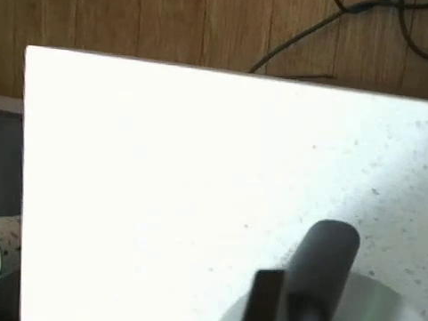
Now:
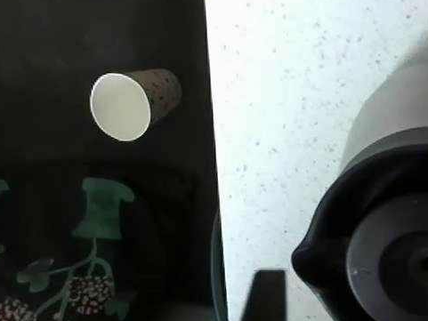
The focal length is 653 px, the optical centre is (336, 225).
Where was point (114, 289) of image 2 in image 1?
out of view
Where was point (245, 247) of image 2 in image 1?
out of view
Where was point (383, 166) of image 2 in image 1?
out of view
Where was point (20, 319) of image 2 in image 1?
out of view
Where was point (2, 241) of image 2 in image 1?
out of view
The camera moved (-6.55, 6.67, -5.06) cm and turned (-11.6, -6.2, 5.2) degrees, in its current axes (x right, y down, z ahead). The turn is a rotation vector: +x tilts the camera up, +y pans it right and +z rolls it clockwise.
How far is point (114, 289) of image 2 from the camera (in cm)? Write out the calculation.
Match in image 1: out of view, so can't triangulate
Depth ≈ 89.5 cm
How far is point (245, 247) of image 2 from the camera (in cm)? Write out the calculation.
Match in image 1: out of view, so can't triangulate
Depth ≈ 56.3 cm
